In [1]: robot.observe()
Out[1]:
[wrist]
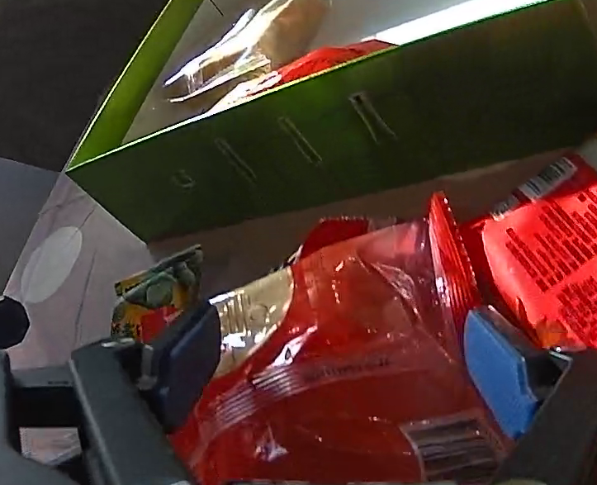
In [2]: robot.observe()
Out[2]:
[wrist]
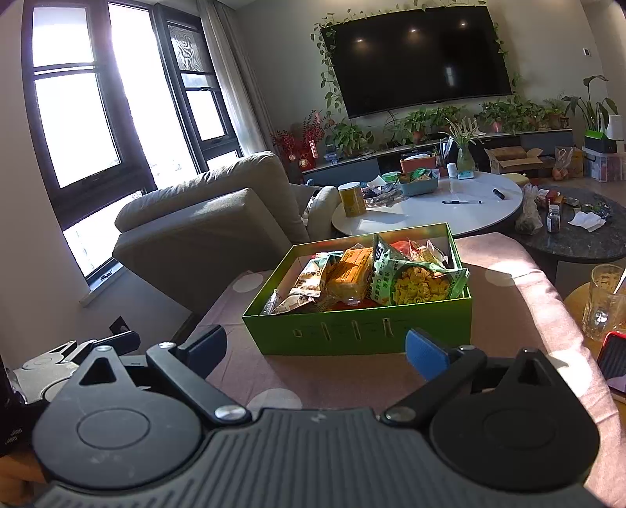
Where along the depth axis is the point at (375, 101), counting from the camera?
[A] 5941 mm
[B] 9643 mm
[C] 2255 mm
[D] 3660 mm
C
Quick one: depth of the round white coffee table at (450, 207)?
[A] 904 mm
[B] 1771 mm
A
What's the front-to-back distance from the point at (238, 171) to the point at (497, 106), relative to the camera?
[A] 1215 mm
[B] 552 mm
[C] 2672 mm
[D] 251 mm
A
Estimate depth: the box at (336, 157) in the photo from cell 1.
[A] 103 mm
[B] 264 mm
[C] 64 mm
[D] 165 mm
B
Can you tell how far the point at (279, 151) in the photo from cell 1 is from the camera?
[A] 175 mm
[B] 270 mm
B
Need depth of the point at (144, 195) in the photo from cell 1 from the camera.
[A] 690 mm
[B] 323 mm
B
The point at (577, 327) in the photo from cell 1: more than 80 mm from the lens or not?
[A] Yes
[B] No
A
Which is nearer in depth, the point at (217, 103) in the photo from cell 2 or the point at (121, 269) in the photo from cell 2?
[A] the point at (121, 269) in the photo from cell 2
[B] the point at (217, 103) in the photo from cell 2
A
